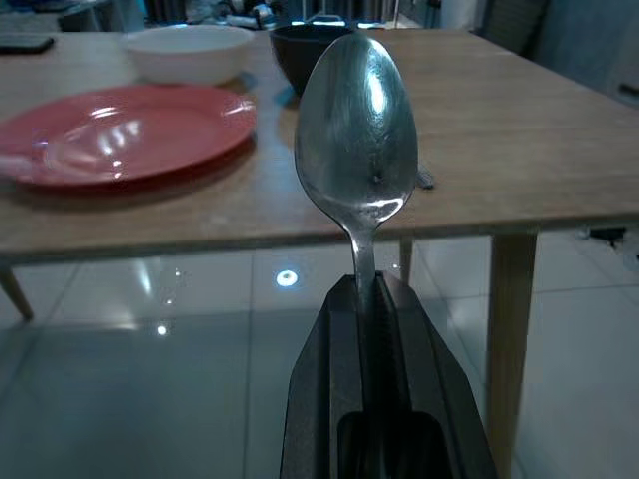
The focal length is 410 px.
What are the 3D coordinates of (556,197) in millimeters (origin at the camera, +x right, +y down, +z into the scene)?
(176, -28, 302)

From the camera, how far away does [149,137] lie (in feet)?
1.183

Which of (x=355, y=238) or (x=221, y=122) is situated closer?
(x=355, y=238)

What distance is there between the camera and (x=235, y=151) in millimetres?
364

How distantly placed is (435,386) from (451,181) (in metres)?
0.274

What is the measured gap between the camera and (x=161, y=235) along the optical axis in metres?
0.261

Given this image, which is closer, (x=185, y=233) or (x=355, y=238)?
(x=355, y=238)

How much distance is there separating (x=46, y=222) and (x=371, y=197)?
0.805 ft

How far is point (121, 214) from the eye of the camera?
28.0 centimetres

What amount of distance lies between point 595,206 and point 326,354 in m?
0.295

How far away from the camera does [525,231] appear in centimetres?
28.2

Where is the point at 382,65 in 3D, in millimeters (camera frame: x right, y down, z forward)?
(21, -56, 134)

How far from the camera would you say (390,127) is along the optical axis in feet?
0.425

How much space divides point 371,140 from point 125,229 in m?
0.201

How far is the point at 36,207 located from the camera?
0.942 ft

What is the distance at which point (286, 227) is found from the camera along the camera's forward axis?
10.56 inches

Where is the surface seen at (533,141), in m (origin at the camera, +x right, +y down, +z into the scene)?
(0.202, -0.089, 0.385)

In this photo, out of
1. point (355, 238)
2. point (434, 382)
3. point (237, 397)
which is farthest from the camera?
point (237, 397)

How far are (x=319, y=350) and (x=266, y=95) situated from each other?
47.9 cm

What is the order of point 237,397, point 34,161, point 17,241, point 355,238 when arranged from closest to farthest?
point 355,238
point 17,241
point 34,161
point 237,397

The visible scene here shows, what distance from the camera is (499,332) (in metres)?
0.438

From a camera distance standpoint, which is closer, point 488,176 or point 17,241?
point 17,241

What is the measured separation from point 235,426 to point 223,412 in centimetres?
4.1
